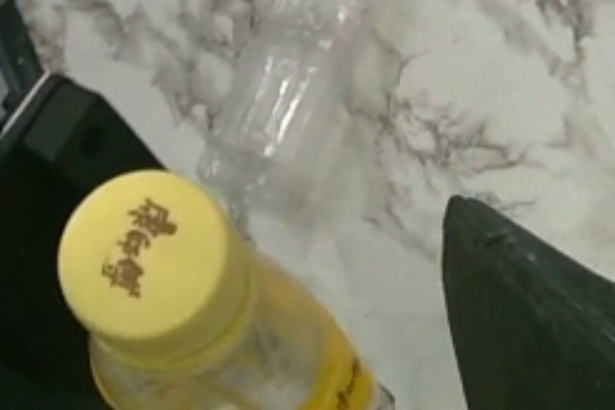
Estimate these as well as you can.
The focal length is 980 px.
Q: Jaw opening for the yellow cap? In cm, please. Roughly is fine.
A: approximately 4 centimeters
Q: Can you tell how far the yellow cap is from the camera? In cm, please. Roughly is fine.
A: approximately 16 centimeters
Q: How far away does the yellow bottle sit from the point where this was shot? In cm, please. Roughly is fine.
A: approximately 17 centimeters
